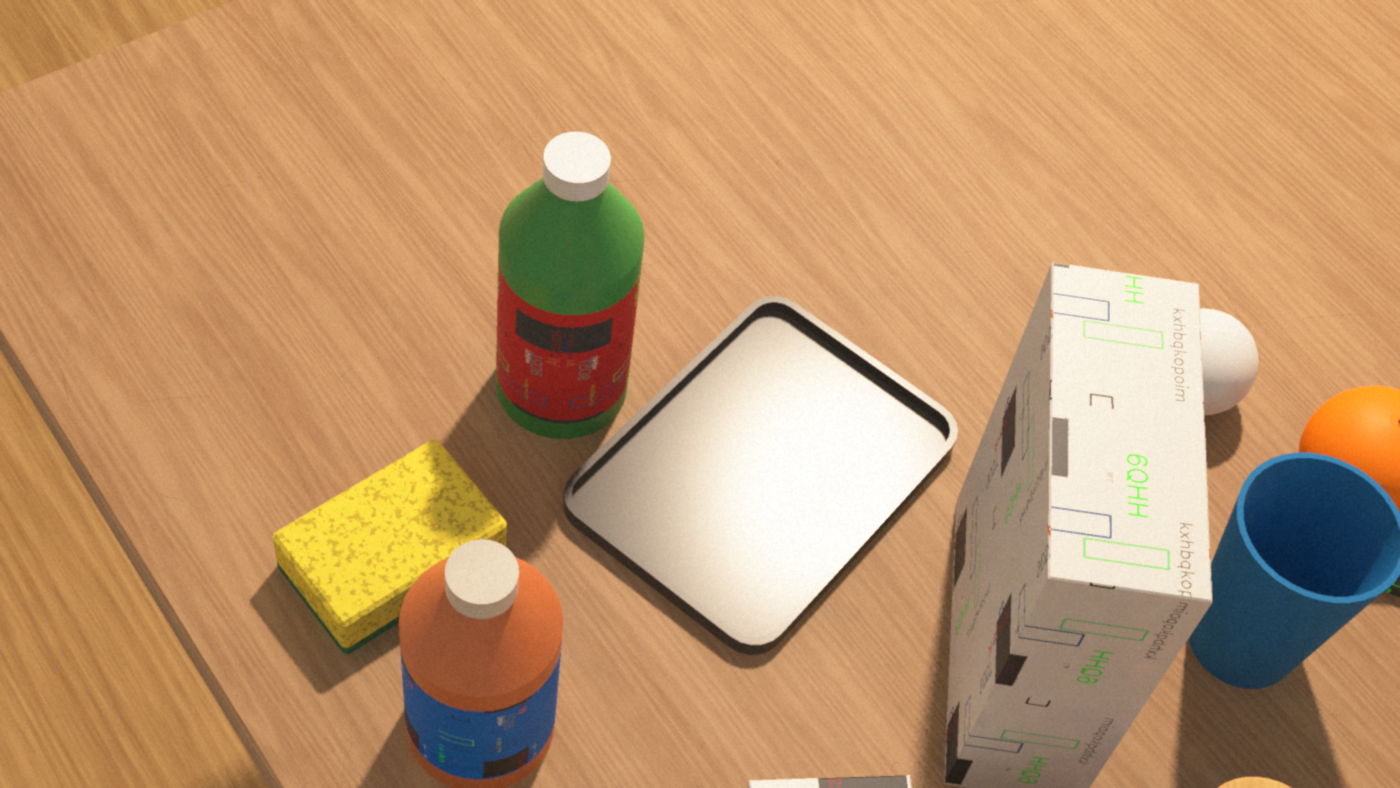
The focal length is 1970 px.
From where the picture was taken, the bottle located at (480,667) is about 817 mm away.
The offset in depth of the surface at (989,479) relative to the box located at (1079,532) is 153 mm.
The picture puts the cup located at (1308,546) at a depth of 959 mm.
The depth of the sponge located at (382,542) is 938 mm.
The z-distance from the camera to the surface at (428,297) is 1059 mm.
